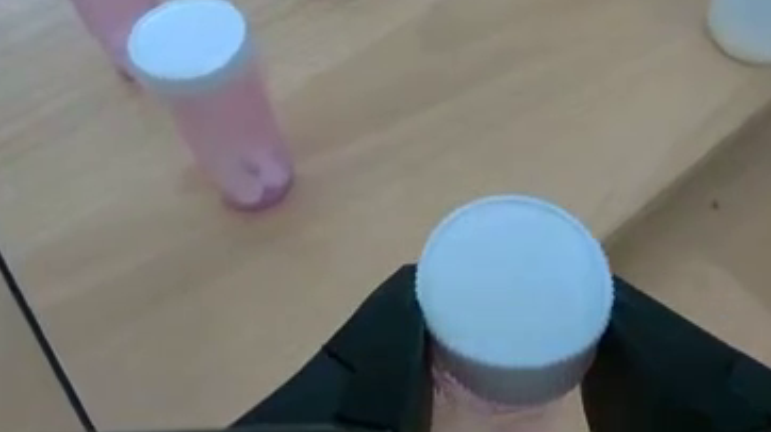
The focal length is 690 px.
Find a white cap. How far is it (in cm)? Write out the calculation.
Location: (512, 277)
Opposite edges: (514, 196), (514, 403)
Size in pixels = 403 - 196 = 207 px
Actual size ~ 2.9 cm
Distance from the camera = focal length * actual size / size in pixels = 690 * 2.9 / 207 = 9.7 cm
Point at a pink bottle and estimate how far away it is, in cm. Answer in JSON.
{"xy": [194, 69], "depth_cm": 15.3}
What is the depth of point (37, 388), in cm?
22.0
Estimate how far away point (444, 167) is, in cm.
21.3
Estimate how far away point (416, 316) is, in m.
0.085
